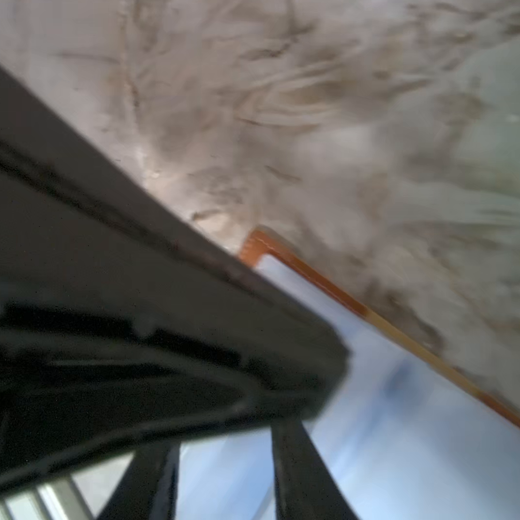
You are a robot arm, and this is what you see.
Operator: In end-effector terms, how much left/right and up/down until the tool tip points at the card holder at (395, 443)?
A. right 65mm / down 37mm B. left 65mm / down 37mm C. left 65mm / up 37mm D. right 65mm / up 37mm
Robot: A
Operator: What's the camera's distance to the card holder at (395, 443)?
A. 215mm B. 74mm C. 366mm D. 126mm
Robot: D
